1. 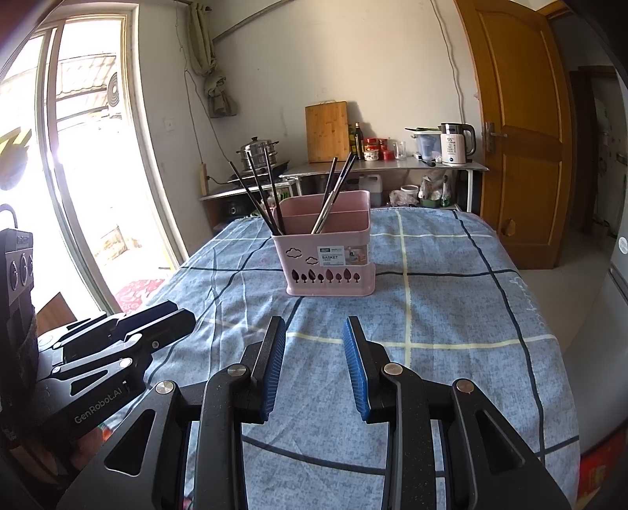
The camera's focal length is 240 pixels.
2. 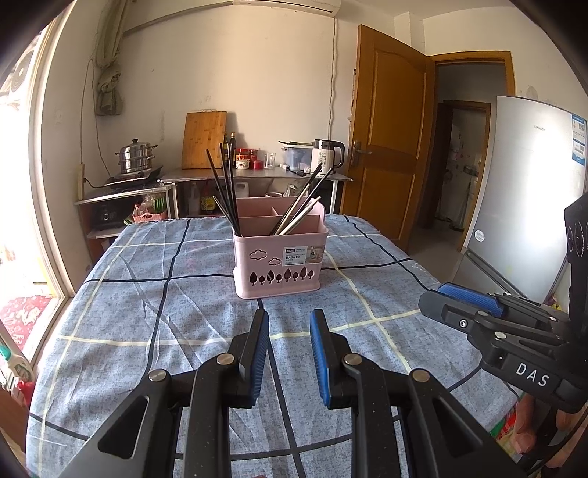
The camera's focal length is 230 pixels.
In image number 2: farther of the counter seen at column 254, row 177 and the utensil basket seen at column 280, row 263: the counter
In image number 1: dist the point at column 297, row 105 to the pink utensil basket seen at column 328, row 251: 163.8 cm
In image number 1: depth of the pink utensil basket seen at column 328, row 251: 34.8 cm
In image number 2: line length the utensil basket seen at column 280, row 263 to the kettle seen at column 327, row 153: 114.9 cm
